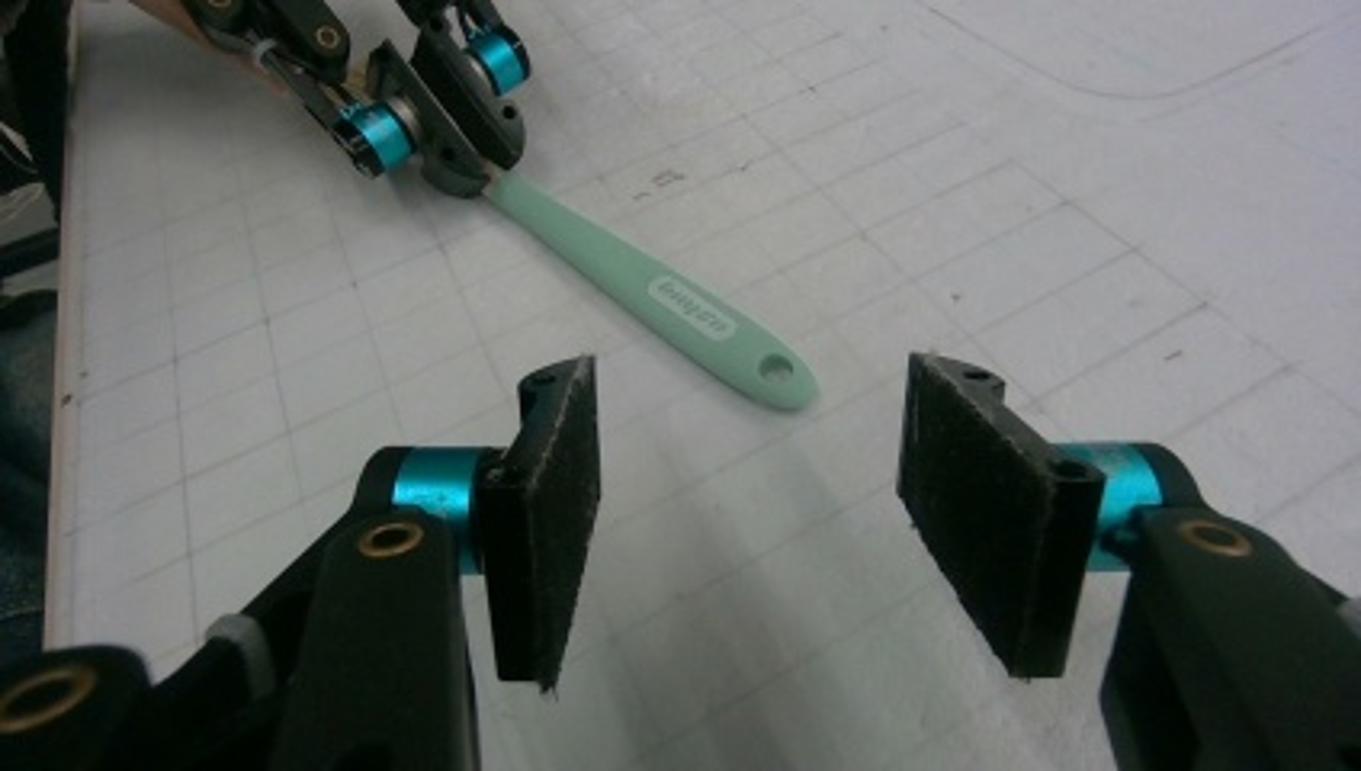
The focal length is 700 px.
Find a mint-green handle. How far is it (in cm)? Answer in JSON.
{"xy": [698, 322], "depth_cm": 15.9}
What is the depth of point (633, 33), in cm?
23.6
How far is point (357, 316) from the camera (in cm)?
17.5
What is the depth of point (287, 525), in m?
0.14
